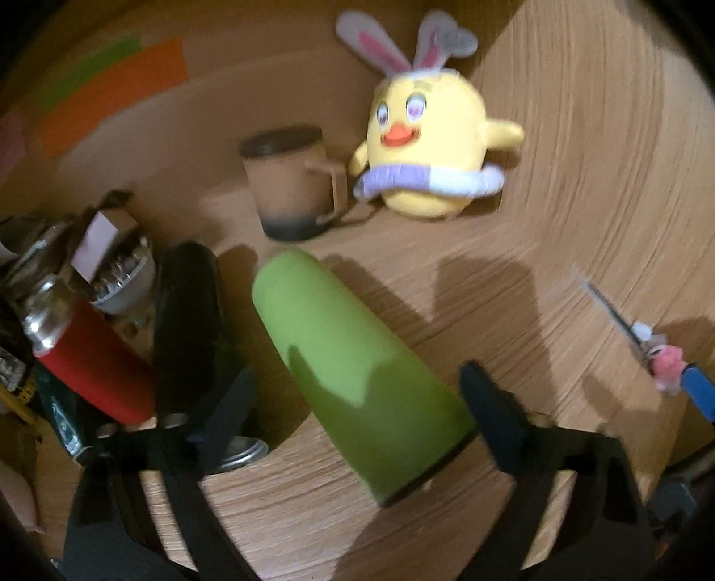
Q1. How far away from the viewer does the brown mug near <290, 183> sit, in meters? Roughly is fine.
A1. about 0.24 m

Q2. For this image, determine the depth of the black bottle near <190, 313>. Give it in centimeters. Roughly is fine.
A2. about 16 cm

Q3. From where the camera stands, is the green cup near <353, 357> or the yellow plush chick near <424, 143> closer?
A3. the green cup

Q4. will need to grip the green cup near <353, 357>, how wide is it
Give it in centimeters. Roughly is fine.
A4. about 6 cm

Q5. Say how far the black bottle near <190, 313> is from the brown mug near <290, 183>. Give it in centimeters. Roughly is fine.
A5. about 15 cm

